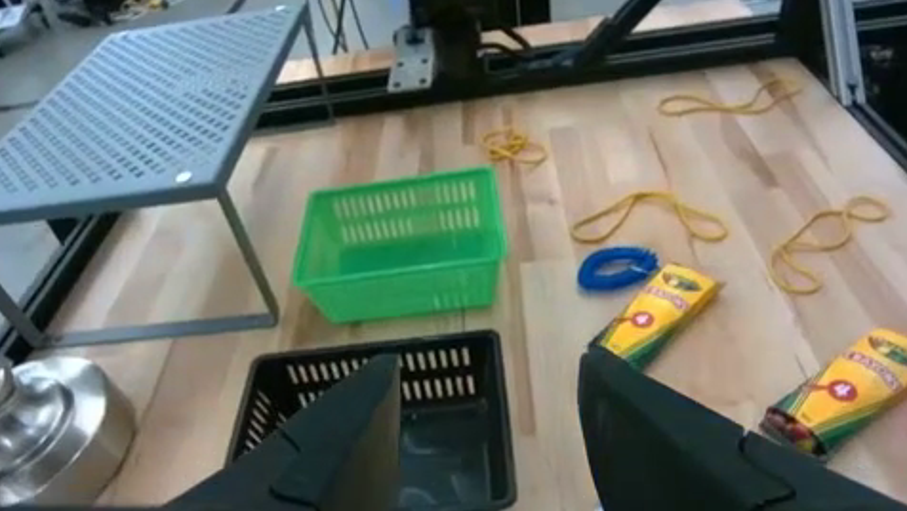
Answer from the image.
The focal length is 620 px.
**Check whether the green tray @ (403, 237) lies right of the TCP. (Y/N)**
N

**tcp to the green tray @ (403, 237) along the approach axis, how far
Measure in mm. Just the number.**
404

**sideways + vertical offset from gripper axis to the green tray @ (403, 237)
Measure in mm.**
40 left, 98 down

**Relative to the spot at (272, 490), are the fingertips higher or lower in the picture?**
higher

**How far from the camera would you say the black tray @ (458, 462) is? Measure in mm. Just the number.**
368

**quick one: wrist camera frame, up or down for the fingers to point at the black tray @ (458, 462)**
down

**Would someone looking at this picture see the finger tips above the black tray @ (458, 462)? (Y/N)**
Y

